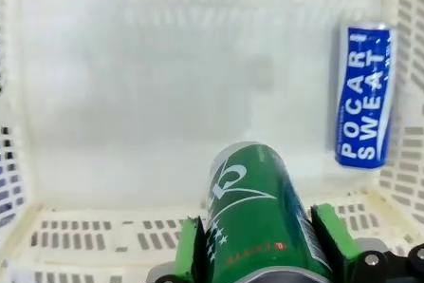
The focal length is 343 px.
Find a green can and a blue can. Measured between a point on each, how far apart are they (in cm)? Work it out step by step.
Green can: at (258, 217), depth ≈ 12.3 cm
Blue can: at (363, 98), depth ≈ 28.7 cm
Gap across the image ≈ 11.1 cm
Depth gap = 28.7 - 12.3 = 16.4 cm
Total distance = sqrt(gap across the image^2 + depth gap^2) = sqrt(11.1^2 + 16.4^2) = 19.8 cm
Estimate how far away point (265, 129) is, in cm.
32.9
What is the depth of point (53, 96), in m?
0.287
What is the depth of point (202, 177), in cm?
33.1
